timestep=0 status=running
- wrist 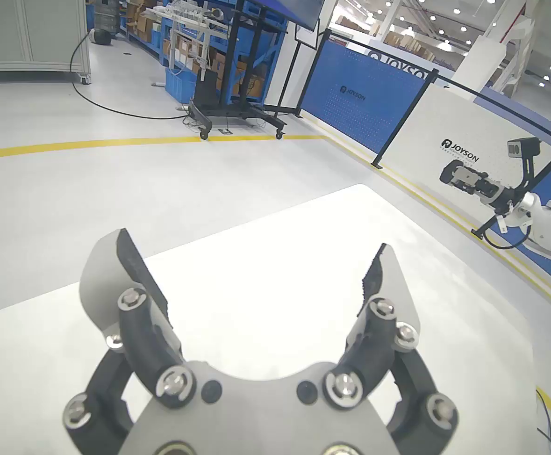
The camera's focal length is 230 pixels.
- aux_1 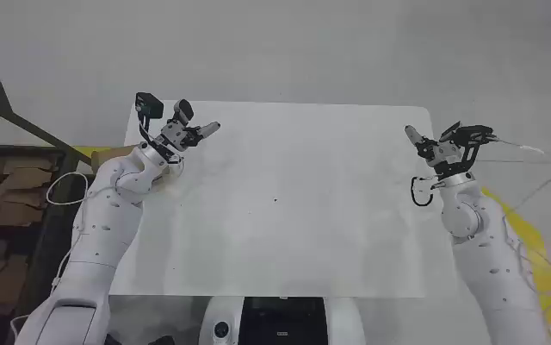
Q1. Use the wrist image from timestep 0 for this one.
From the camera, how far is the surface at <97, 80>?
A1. About 2.18 meters.

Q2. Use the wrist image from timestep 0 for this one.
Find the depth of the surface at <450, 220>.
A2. About 2.63 meters.

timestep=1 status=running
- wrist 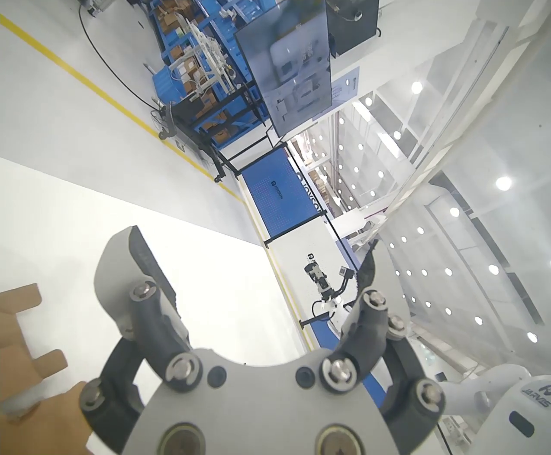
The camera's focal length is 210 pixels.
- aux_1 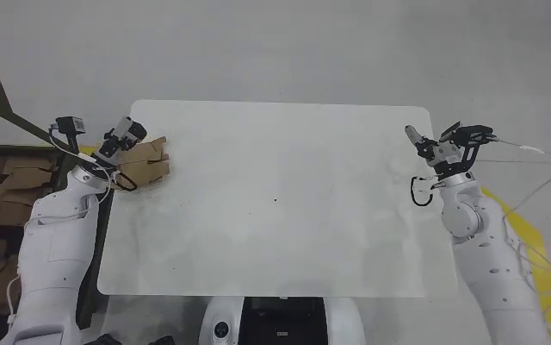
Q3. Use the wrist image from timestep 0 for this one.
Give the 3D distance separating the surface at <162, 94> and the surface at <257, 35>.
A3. About 1.23 meters apart.

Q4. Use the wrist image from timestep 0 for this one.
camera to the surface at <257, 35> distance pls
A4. 1.98 meters.

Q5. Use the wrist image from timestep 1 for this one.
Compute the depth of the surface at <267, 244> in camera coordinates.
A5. Roughly 3.63 meters.

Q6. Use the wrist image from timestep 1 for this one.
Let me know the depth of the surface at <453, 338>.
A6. Its depth is about 5.99 meters.

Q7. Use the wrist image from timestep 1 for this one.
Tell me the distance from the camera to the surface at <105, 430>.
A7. Close to 0.05 meters.

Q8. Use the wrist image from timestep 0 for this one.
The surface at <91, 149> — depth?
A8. Looks like 1.37 meters.

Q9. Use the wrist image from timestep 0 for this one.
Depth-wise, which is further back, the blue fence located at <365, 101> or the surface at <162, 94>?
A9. It would be the blue fence located at <365, 101>.

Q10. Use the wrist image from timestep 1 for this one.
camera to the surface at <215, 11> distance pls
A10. It's about 3.01 meters away.

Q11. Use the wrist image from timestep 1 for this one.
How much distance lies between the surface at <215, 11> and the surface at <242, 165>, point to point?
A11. About 2.40 meters apart.

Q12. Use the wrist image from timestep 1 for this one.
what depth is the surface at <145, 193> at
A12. Its depth is about 1.31 meters.

